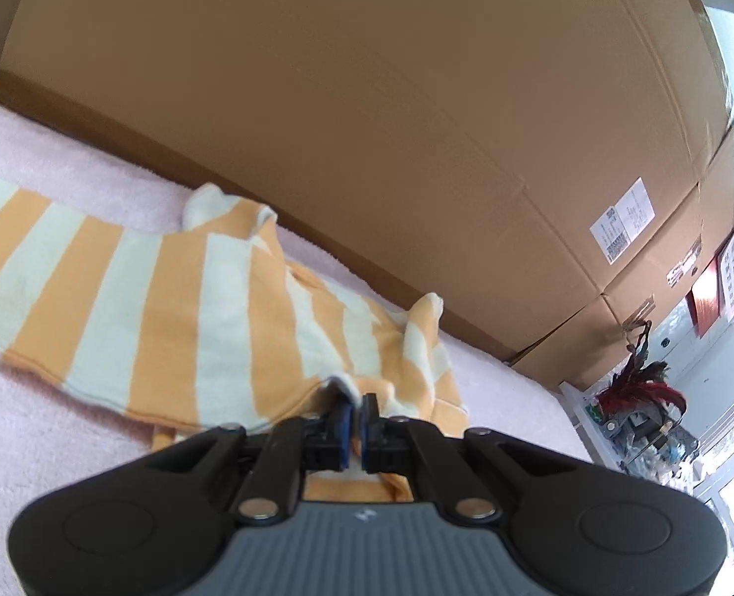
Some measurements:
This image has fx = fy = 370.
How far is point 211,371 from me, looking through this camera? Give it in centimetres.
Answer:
13.6 centimetres
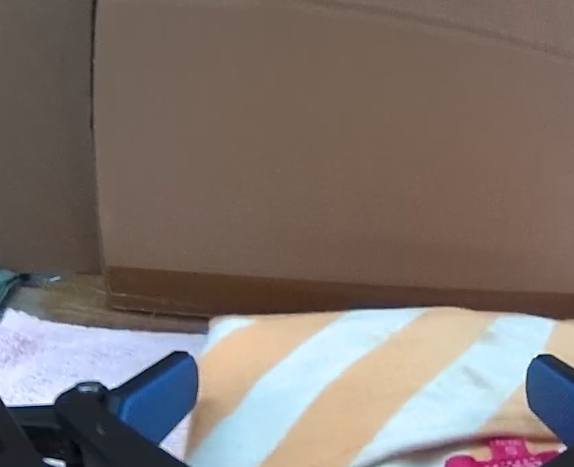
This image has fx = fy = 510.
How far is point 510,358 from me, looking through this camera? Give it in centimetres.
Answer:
15.1 centimetres
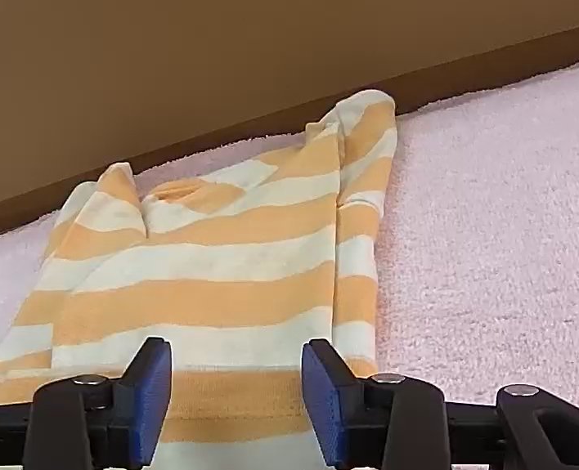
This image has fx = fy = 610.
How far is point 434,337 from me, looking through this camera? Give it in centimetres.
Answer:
18.8 centimetres
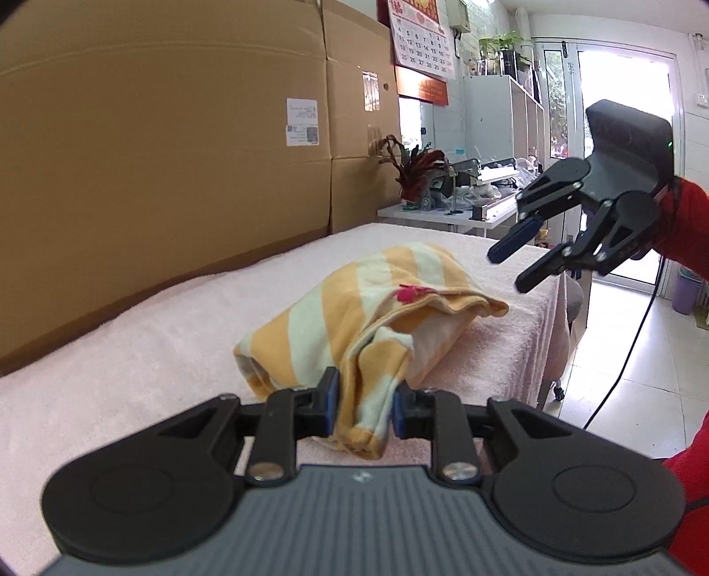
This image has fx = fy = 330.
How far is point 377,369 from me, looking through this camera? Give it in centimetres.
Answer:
12.5 centimetres
